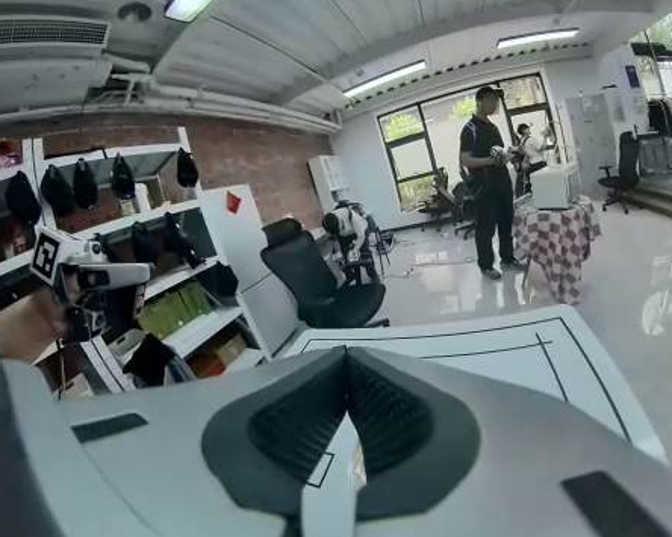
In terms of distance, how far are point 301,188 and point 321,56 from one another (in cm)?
195.4

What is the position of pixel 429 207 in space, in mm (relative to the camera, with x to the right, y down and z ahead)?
(1752, -1108, 3971)

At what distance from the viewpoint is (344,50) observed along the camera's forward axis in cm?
199.7

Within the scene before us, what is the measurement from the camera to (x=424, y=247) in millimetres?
3442

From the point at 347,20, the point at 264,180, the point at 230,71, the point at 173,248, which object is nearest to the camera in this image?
the point at 173,248

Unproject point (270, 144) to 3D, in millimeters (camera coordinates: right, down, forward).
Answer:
(-980, -1775, 2943)

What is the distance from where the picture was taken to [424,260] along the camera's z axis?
2.98 m

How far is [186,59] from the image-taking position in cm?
141.1

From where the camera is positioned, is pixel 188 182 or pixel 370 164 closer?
pixel 188 182

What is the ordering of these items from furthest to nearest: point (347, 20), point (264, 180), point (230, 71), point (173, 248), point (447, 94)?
point (447, 94) > point (264, 180) > point (230, 71) > point (347, 20) > point (173, 248)

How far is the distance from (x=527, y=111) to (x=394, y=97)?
2715 mm

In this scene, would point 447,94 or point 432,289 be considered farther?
point 447,94

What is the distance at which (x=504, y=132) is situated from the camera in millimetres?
3295

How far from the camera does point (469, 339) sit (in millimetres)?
506

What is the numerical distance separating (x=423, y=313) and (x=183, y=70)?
3.37 meters

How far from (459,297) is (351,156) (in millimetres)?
3734

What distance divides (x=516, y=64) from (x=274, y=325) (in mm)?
5675

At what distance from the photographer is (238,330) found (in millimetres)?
1899

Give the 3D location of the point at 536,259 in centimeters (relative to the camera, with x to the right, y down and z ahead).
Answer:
(151.4, -1.8, 138.9)

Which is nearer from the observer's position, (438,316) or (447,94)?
(438,316)

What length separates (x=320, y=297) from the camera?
1.74 metres

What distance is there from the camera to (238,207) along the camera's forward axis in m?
1.78

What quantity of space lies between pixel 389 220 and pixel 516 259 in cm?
307.8
